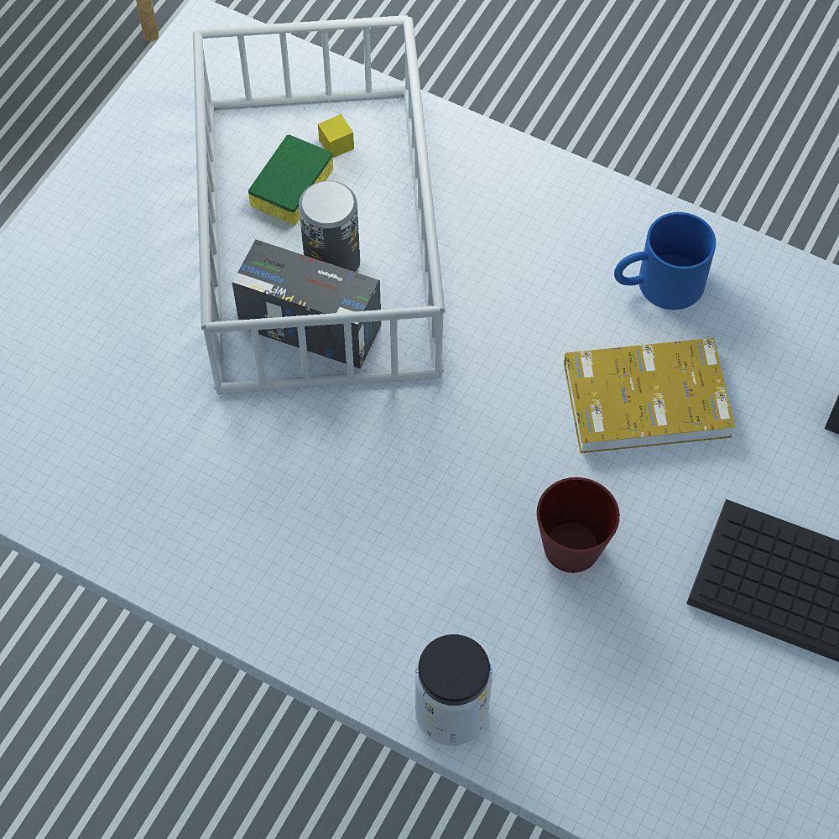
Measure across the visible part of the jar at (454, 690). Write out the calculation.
Real size ≈ 7.2 cm
Edge pixels: (415, 690), (490, 690)
Size in the image = 490 − 415 = 75 px
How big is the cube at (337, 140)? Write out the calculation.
Real size ≈ 4.5 cm
Edge pixels: (328, 119), (343, 153)
Size in the image = √((343 − 328)² + (153 − 119)²) = 37 px
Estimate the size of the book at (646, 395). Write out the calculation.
Real size ≈ 17.6 cm
Edge pixels: (570, 403), (724, 387)
Size in the image = √((724 − 570)² + (403 − 387)²) = 155 px
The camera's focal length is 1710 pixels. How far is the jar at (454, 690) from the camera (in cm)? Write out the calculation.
Depth = focal length × real size ÷ size in the image = 1710 × 7.2 ÷ 75 = 164.2 cm
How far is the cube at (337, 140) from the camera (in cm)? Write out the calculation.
Depth = focal length × real size ÷ size in the image = 1710 × 4.5 ÷ 37 = 208.0 cm
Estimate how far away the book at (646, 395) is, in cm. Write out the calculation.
Depth = focal length × real size ÷ size in the image = 1710 × 17.6 ÷ 155 = 194.2 cm
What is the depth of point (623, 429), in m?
1.890
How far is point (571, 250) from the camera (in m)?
2.036
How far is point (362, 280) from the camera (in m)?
1.901
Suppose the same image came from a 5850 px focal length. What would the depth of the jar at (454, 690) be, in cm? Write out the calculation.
Depth = focal length × real size ÷ size in the image = 5850 × 7.2 ÷ 75 = 561.6 cm
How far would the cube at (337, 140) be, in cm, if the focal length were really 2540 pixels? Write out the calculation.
Depth = focal length × real size ÷ size in the image = 2540 × 4.5 ÷ 37 = 308.9 cm
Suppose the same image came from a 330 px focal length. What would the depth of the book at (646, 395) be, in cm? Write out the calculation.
Depth = focal length × real size ÷ size in the image = 330 × 17.6 ÷ 155 = 37.5 cm
